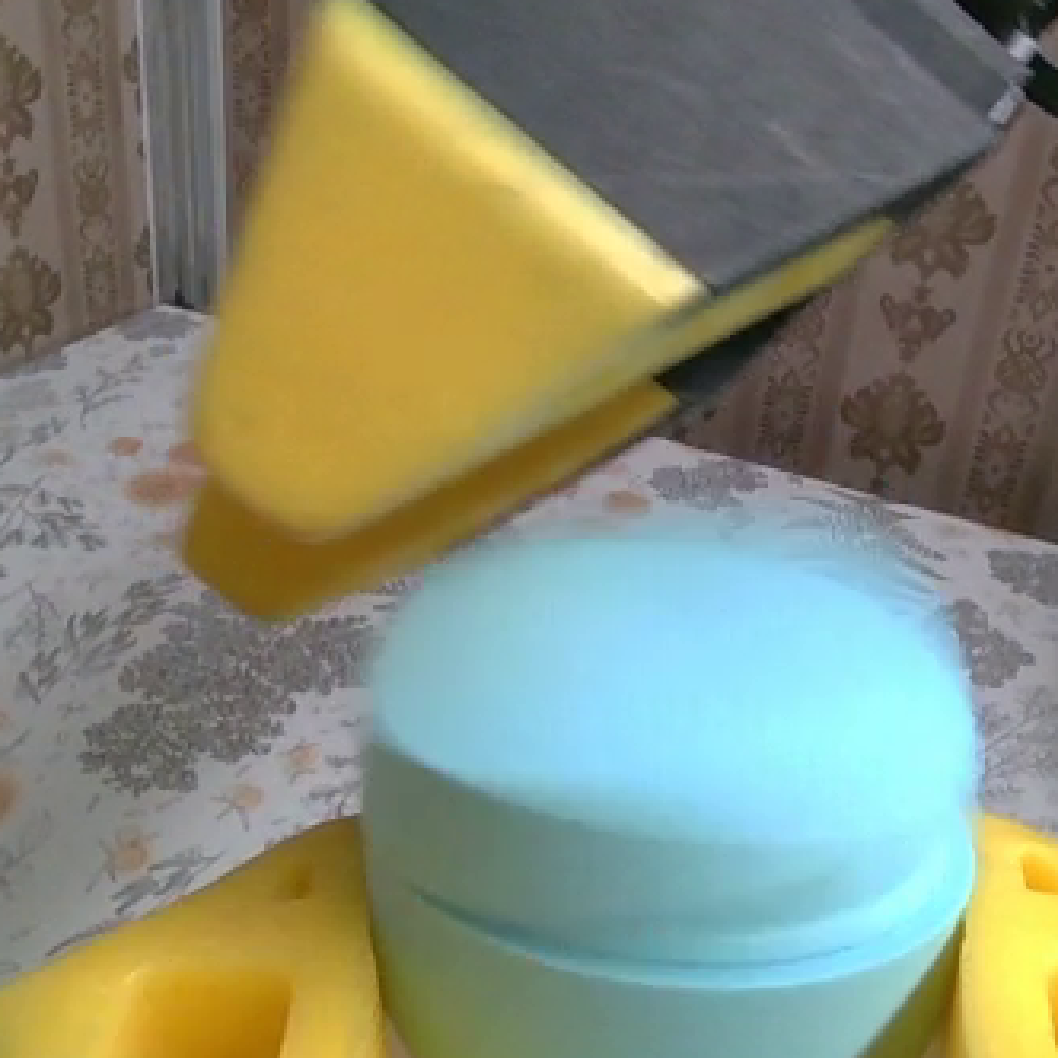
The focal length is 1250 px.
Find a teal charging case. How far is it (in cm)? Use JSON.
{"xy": [673, 763], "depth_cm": 6.6}
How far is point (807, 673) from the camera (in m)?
0.07
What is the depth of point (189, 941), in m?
0.07
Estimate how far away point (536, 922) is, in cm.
6.4
